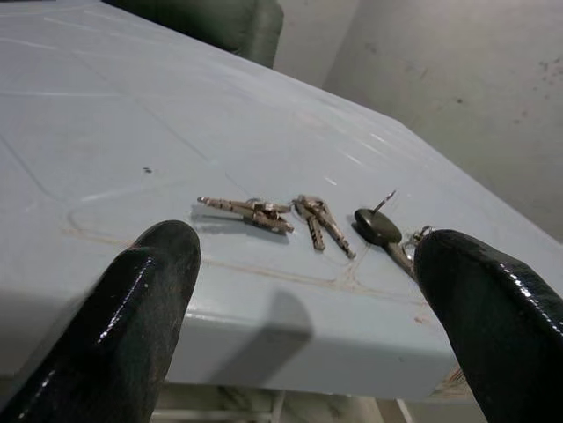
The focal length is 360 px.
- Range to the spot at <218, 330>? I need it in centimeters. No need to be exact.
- ~14 cm
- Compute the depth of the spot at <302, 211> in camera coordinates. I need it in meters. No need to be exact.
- ~0.23 m
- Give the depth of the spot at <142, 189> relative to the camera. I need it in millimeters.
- ~183 mm
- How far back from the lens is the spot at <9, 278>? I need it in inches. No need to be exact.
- ~5 in
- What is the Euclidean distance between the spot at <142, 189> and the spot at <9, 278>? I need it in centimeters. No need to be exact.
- ~8 cm
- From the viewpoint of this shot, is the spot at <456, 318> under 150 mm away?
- Yes
